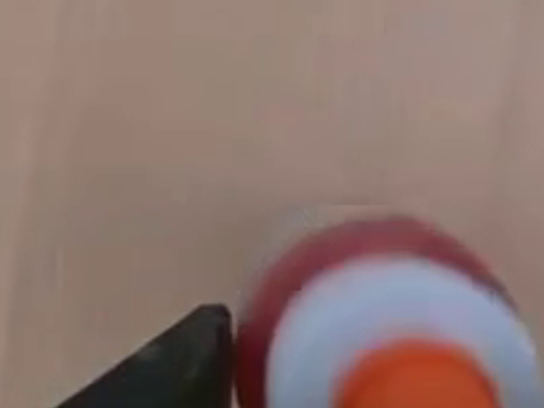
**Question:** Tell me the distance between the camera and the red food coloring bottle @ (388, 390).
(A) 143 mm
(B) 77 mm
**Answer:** B

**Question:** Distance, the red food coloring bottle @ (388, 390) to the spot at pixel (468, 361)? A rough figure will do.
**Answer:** 8 mm.

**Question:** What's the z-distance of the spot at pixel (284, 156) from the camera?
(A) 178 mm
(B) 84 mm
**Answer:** A

